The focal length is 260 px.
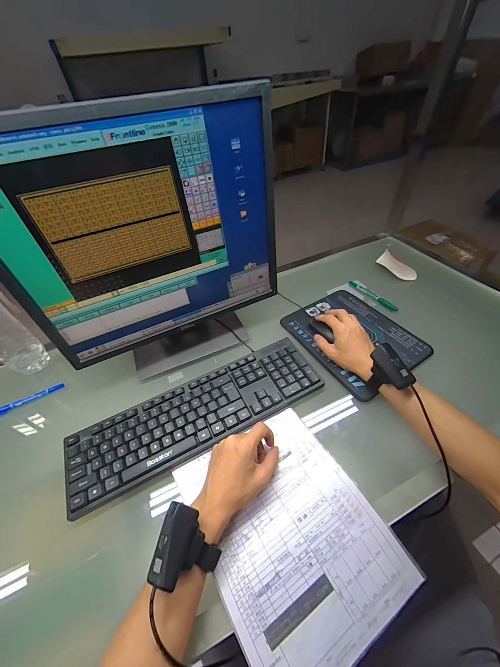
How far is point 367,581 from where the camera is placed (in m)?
0.31

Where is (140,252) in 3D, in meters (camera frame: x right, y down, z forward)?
(-0.165, -0.122, 0.390)

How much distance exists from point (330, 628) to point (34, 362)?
666 millimetres

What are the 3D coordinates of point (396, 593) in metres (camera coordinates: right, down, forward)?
(0.173, 0.305, 0.305)

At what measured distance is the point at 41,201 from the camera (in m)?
0.31

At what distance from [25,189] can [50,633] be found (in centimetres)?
56.7

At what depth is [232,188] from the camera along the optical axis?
397 mm

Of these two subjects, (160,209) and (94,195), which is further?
(160,209)

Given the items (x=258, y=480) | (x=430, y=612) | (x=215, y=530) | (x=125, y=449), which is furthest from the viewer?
(x=430, y=612)

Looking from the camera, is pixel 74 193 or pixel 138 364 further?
pixel 138 364

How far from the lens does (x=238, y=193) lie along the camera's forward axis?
0.41 metres

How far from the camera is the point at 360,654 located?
279mm

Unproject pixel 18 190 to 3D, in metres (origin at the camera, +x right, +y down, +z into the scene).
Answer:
(-0.265, -0.163, 0.297)

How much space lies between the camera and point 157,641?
0.24 meters

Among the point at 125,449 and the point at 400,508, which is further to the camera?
the point at 125,449

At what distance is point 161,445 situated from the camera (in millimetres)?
409

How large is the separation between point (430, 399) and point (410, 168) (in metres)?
0.64

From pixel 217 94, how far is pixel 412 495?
58.5 cm

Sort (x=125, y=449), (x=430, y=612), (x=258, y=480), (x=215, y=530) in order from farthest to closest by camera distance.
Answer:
(x=430, y=612)
(x=125, y=449)
(x=258, y=480)
(x=215, y=530)

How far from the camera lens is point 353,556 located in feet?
1.05

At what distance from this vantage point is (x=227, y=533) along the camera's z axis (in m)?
0.34

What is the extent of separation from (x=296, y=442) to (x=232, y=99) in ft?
1.60

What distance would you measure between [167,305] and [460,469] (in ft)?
1.65
